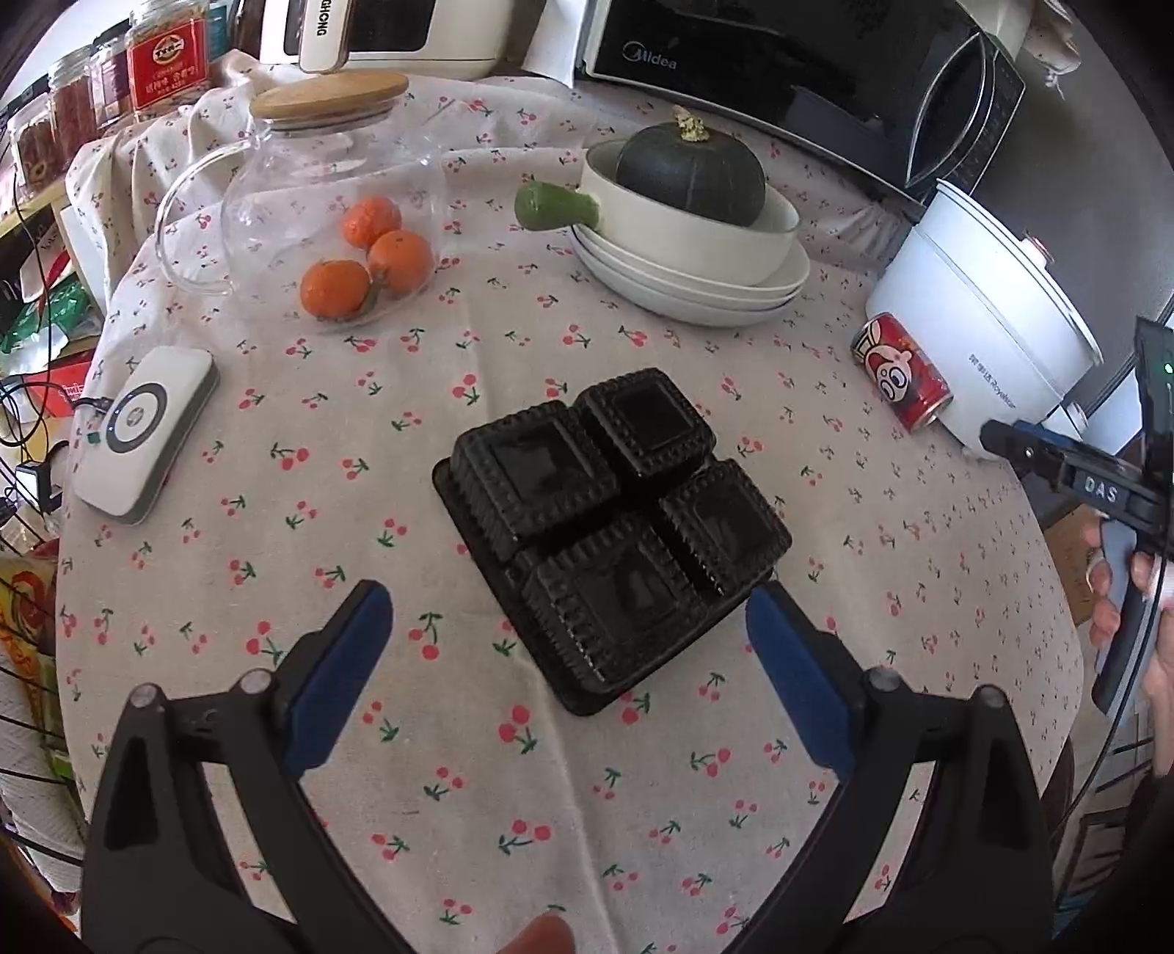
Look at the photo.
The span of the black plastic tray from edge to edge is 10.6 cm.
